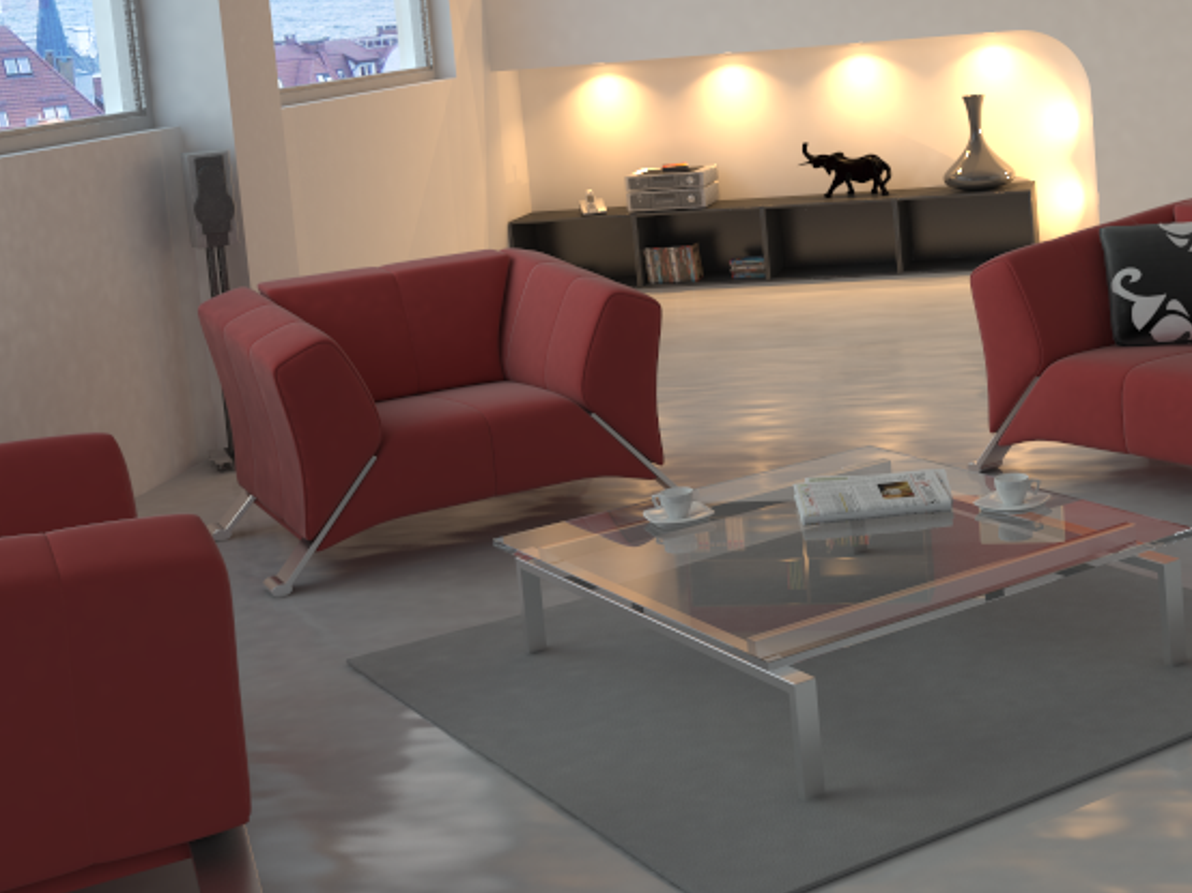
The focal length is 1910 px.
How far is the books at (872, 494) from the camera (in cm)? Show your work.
Opposite edges: (795, 503), (949, 488)
Actual span ≈ 36.1 cm
Span in pixels = √((949 - 795)² + (503 - 488)²) = 155 px
Depth = focal length · actual span / span in pixels = 1910 · 36.1 / 155 = 444.8 cm
